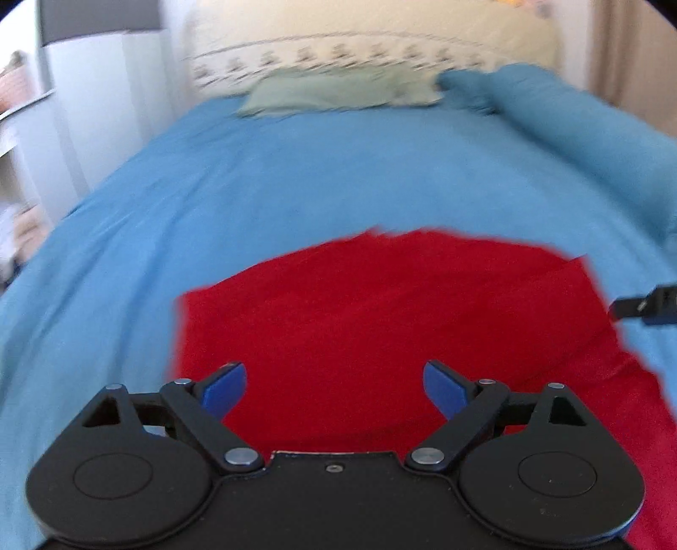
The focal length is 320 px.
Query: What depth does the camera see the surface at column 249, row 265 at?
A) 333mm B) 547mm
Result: A)
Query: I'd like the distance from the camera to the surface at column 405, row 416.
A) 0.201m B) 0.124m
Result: A)
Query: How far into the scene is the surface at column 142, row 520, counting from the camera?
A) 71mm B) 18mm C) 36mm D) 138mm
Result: C)
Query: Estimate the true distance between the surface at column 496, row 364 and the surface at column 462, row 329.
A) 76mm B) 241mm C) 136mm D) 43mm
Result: D)
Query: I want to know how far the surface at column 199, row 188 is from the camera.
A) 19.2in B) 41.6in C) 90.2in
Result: A)
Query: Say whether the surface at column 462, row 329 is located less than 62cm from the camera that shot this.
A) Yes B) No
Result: A)
